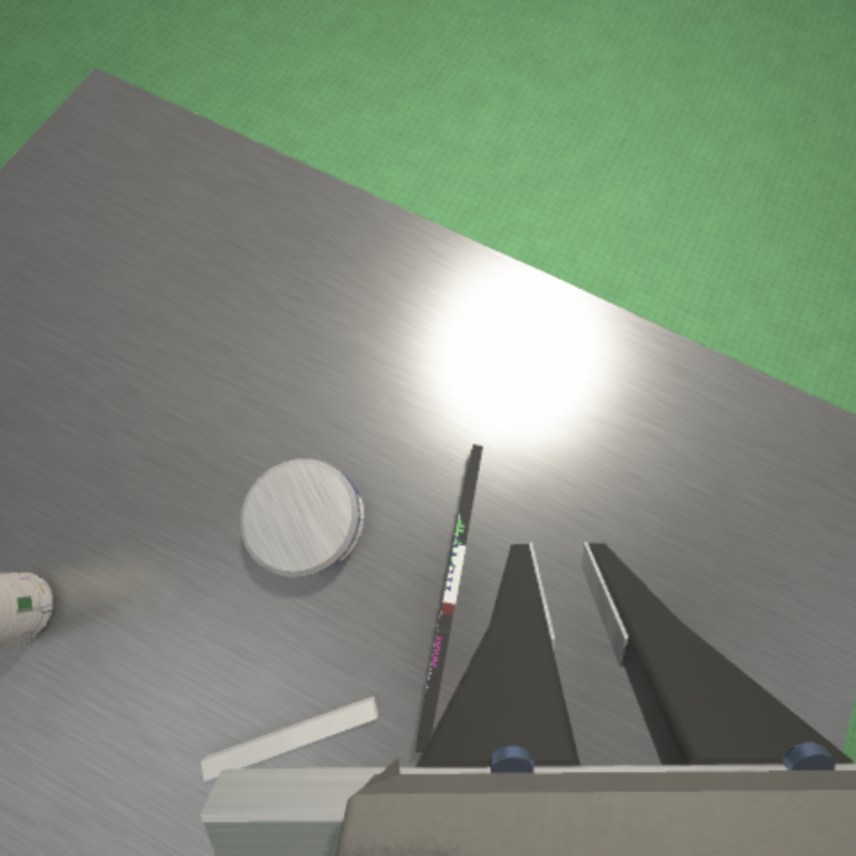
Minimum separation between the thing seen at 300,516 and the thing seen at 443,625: 7.3 cm
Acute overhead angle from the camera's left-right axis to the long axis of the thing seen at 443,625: 78°
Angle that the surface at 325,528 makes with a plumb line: 90°
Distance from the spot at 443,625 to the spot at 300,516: 13.0 cm
